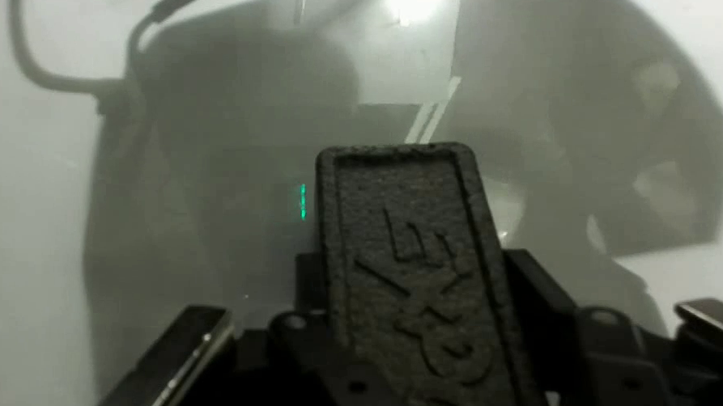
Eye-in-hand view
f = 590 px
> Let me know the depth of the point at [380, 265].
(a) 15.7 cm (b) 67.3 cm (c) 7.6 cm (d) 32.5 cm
a
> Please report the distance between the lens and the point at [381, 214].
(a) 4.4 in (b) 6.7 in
b
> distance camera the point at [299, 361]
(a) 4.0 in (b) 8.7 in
a
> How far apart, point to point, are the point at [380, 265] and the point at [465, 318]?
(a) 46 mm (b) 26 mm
b
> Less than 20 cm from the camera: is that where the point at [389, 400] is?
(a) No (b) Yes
b
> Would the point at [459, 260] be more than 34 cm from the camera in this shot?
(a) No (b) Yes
a
